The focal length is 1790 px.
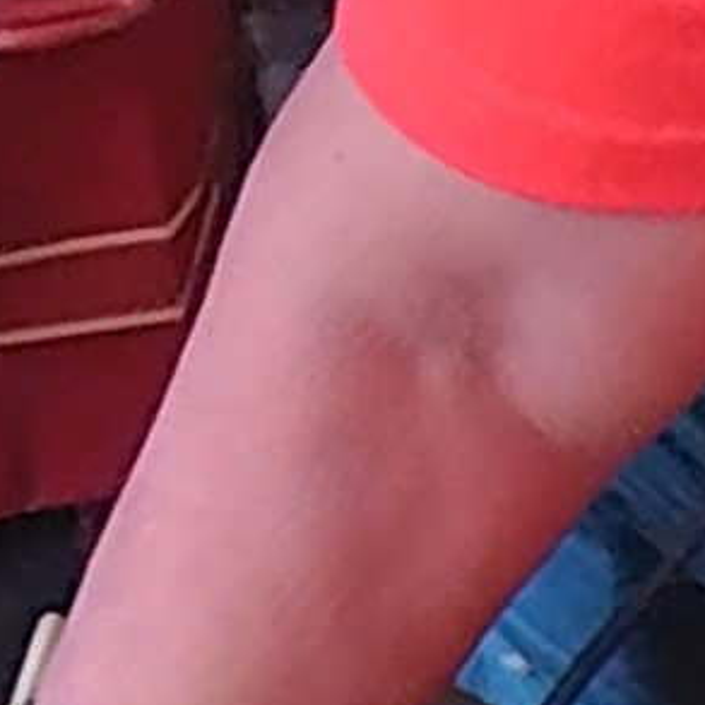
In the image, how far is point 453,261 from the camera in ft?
1.057

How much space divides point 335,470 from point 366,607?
2.9 centimetres

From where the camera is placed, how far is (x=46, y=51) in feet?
2.194

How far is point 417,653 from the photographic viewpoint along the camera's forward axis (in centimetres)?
35.7

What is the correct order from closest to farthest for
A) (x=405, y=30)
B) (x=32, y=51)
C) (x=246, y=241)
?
(x=405, y=30)
(x=246, y=241)
(x=32, y=51)

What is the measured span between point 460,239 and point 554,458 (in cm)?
5.6

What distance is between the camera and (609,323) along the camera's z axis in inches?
13.01

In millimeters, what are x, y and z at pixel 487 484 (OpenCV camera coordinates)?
(26, 25, 347)

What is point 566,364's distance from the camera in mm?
336

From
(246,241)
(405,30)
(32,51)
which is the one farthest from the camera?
(32,51)

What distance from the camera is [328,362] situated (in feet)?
1.082

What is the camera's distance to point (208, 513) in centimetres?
34.2

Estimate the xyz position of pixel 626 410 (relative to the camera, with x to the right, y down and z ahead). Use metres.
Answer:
(0.053, 0.011, 0.350)

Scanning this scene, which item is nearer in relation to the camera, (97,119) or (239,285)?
(239,285)

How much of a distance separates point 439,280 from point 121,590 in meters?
0.092

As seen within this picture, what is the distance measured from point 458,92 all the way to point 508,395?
0.225 feet

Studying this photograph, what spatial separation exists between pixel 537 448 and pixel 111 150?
39.6cm

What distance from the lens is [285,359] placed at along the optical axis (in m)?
0.333

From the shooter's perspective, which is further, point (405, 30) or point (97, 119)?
point (97, 119)

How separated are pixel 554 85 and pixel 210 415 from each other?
102mm

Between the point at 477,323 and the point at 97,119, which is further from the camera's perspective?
the point at 97,119

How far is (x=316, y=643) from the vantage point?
1.128ft

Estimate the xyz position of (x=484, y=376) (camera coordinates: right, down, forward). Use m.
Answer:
(0.025, 0.004, 0.338)
